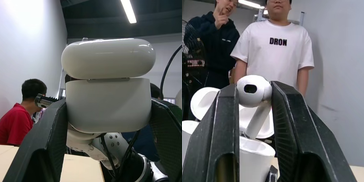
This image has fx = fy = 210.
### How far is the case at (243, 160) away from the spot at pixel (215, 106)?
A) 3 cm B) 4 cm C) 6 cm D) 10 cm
C) 6 cm

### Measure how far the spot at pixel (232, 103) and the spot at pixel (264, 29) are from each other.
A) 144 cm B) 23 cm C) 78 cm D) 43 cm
A) 144 cm

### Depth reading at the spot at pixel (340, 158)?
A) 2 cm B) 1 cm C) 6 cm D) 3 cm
C) 6 cm

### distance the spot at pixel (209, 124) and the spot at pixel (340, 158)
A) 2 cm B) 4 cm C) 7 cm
B) 4 cm

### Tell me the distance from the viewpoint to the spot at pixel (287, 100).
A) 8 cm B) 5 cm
A) 8 cm

